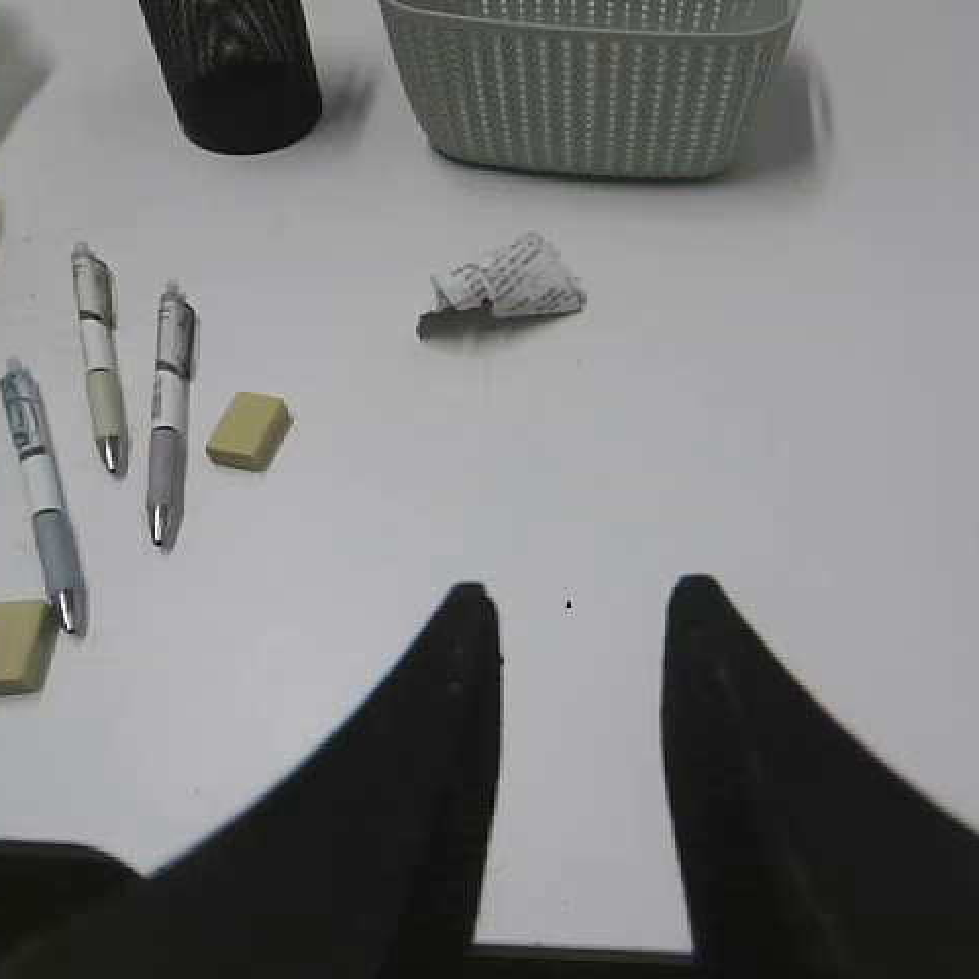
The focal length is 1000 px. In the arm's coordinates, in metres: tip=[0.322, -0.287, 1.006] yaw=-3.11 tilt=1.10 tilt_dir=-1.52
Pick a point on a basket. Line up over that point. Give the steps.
Basket: pixel (555, 86)
Spot straight below the gripper: below the image
Gap right in the image ≈ -0.013 m
Gap up in the image ≈ 0.363 m
Image right, in the arm's axes = (cos(yaw), sin(yaw)) = (cos(-3.11), sin(-3.11)) = (-1.000, -0.032)
Image up, in the arm's axes = (-sin(yaw), cos(yaw)) = (0.032, -1.000)
Move = gap right × image right + gap up × image up = -0.013 × (-1.000, -0.032) + 0.363 × (0.032, -1.000) = (0.025, -0.363) m
Target = tip + move = (0.322, -0.287) + (0.025, -0.363) = (0.347, -0.650) m
Distance to move = √(0.025² + (-0.363)²) = 0.364 m
Already lined up (within 0.02 m)? 0.364 ≥ 0.02, so no
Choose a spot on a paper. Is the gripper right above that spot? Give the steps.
Paper: pixel (523, 276)
Spot straight below the gripper: below the image
Gap right in the image ≈ -0.028 m
Gap up in the image ≈ 0.281 m
Image right, in the arm's axes = (cos(yaw), sin(yaw)) = (cos(-3.11), sin(-3.11)) = (-1.000, -0.032)
Image up, in the arm's axes = (-sin(yaw), cos(yaw)) = (0.032, -1.000)
Move = gap right × image right + gap up × image up = -0.028 × (-1.000, -0.032) + 0.281 × (0.032, -1.000) = (0.037, -0.280) m
Target = tip + move = (0.322, -0.287) + (0.037, -0.280) = (0.359, -0.567) m
Distance to move = √(0.037² + (-0.280)²) = 0.282 m
Lined up (within 0.02 m)? 0.282 ≥ 0.02, so no
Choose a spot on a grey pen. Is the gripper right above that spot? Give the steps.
Grey pen: pixel (56, 545)
Spot straight below the gripper: below the image
Gap right in the image ≈ -0.196 m
Gap up in the image ≈ 0.151 m
Image right, in the arm's axes = (cos(yaw), sin(yaw)) = (cos(-3.11), sin(-3.11)) = (-1.000, -0.032)
Image up, in the arm's axes = (-sin(yaw), cos(yaw)) = (0.032, -1.000)
Move = gap right × image right + gap up × image up = -0.196 × (-1.000, -0.032) + 0.151 × (0.032, -1.000) = (0.201, -0.145) m
Target = tip + move = (0.322, -0.287) + (0.201, -0.145) = (0.523, -0.432) m
Distance to move = √(0.201² + (-0.145)²) = 0.248 m
Lined up (within 0.02 m)? 0.248 ≥ 0.02, so no
